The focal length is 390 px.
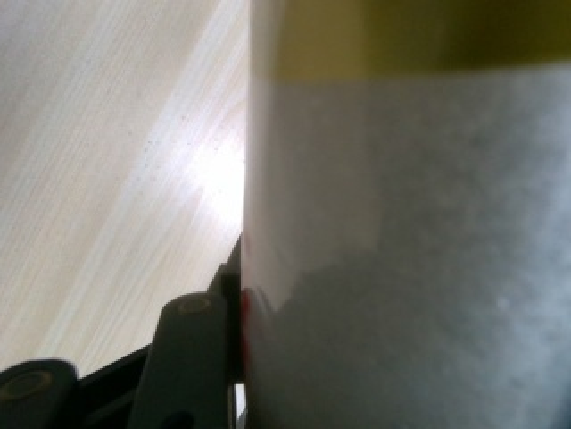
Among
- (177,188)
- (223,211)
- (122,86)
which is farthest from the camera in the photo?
(223,211)

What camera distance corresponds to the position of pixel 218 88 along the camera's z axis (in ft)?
0.818

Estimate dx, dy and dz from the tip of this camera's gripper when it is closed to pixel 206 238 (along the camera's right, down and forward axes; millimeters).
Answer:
(-79, 12, 192)

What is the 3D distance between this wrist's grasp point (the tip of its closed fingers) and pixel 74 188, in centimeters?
14.0

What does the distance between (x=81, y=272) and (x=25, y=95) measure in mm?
94

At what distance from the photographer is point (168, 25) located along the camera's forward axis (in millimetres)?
198

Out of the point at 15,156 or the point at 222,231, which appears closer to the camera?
the point at 15,156

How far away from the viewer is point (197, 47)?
220 millimetres

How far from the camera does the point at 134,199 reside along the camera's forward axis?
0.223 meters

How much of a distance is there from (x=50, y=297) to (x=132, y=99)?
105 mm

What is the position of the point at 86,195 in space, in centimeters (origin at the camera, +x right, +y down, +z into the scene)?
(-9.5, -0.9, 19.5)

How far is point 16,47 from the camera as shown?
0.146 metres

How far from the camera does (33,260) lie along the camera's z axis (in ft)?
0.603

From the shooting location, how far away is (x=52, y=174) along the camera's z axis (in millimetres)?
176

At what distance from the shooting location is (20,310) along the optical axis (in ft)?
0.619

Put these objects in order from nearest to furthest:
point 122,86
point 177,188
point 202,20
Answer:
point 122,86, point 202,20, point 177,188

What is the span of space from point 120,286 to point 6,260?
0.075 metres

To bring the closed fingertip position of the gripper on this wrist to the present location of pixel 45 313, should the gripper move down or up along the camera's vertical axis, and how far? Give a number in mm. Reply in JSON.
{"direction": "down", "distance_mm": 42}

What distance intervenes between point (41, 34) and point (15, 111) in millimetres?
30

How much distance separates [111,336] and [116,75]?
158 mm

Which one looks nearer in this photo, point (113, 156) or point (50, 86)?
point (50, 86)

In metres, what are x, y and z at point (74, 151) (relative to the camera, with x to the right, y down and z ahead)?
(-0.093, -0.028, 0.181)

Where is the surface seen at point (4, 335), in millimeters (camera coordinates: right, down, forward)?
(-126, 54, 186)

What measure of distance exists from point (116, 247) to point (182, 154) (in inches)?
2.60

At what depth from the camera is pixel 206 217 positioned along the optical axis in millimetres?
293
